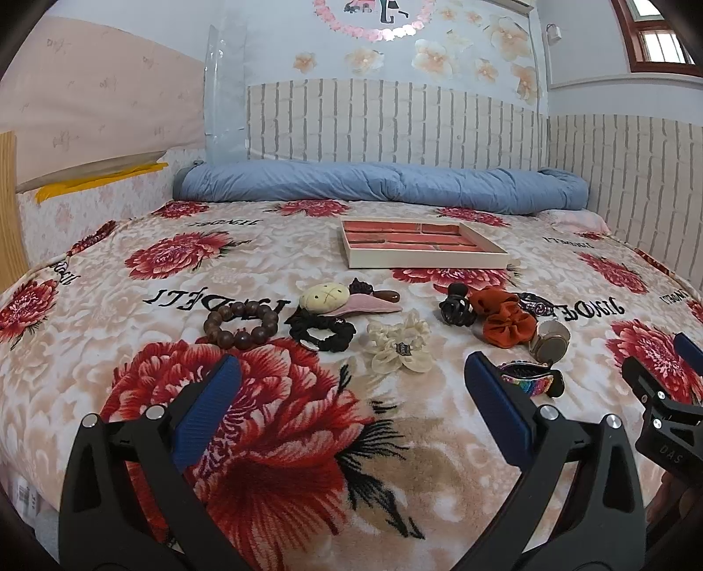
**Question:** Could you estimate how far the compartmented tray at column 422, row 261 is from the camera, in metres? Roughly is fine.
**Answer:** About 0.47 metres.

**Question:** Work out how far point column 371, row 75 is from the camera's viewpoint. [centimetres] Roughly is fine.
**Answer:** It's about 116 centimetres away.

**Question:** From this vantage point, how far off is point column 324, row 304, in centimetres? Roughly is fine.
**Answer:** Approximately 31 centimetres.

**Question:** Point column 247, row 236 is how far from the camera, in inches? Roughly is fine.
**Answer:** Looks like 24 inches.

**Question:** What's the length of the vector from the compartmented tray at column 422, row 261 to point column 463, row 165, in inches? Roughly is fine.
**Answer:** Approximately 48 inches.

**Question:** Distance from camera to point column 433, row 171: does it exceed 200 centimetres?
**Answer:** no

